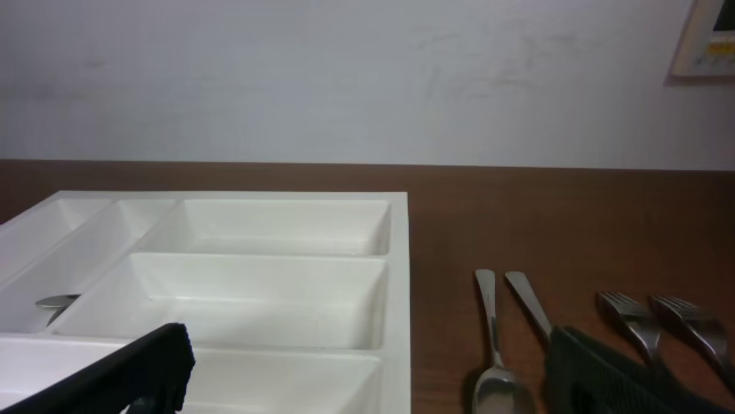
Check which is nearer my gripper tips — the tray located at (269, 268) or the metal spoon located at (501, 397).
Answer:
the metal spoon
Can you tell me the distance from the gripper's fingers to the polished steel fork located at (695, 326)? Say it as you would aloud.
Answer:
thirteen inches
